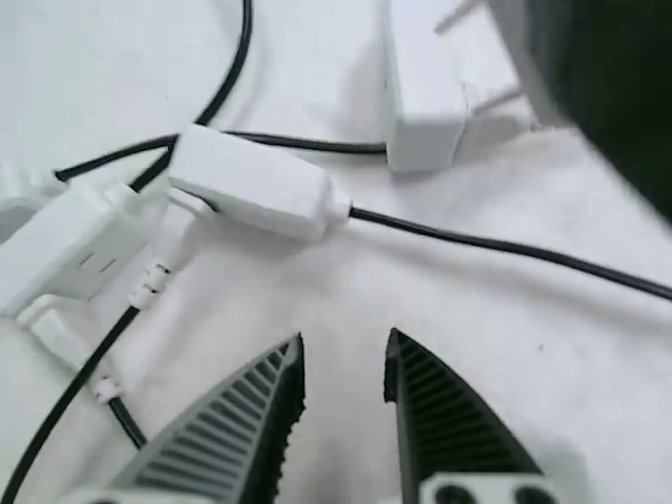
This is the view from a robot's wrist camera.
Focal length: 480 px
From end to end, how long is the white plug? 52 millimeters
So how far away from us is the white outlet socket in this picture? 141 millimeters
Looking at the picture, what's the actual width of the white plug? 24 millimeters
Report the depth value at the white plug. 130 millimeters
